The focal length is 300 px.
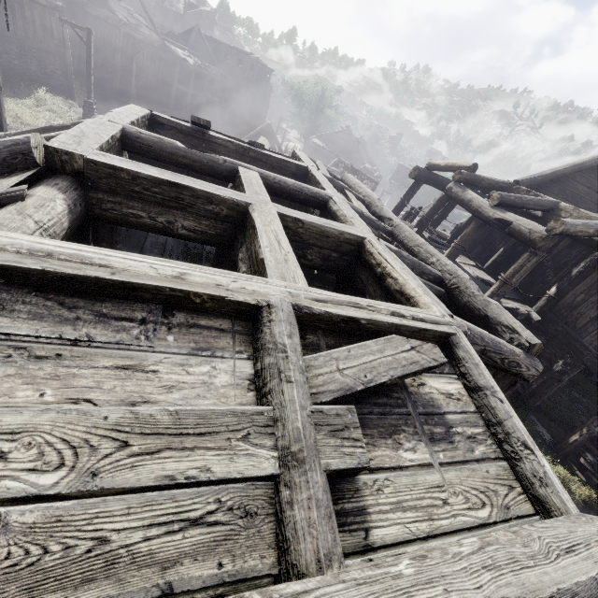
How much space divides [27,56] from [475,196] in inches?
1119

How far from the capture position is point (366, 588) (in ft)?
4.45

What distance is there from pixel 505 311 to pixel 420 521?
14.5 ft

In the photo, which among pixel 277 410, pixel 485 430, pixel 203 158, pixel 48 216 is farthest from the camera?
pixel 203 158

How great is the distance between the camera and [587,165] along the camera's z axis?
11625 mm

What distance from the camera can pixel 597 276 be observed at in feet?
27.6

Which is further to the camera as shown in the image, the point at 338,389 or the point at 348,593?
the point at 338,389

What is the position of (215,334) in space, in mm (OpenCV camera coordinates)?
(-656, 275, 2346)

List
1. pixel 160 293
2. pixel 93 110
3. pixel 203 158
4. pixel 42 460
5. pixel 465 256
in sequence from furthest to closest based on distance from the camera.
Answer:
pixel 93 110 → pixel 465 256 → pixel 203 158 → pixel 160 293 → pixel 42 460

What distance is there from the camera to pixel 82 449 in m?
1.51

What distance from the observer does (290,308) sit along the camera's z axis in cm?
260

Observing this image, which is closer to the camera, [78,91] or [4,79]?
[4,79]

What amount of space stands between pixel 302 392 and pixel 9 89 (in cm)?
2735

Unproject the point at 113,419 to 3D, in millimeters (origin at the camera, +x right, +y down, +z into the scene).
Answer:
(-1017, 658, 1640)

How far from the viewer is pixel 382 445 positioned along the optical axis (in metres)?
2.29

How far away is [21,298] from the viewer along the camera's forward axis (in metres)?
1.91

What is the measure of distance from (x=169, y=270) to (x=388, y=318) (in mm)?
2108

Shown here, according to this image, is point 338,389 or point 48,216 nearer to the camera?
point 338,389

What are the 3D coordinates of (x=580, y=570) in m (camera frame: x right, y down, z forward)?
(1.61, 1.56, 1.71)

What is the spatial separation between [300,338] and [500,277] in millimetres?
8312

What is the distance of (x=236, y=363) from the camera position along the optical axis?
7.40 feet

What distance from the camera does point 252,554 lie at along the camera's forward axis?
1.52m

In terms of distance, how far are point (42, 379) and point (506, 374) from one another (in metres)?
5.61
